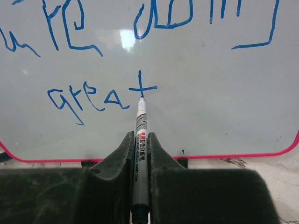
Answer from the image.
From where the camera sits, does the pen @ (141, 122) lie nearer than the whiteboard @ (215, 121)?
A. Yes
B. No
A. Yes
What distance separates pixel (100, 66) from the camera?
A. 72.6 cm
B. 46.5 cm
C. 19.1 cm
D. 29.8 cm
C. 19.1 cm
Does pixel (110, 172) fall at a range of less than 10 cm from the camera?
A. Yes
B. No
A. Yes
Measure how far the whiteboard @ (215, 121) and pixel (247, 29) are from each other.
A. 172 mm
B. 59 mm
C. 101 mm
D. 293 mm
C. 101 mm
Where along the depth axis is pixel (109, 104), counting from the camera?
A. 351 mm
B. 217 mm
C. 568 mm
B. 217 mm
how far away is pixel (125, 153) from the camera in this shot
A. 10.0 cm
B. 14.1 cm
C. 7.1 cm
A. 10.0 cm
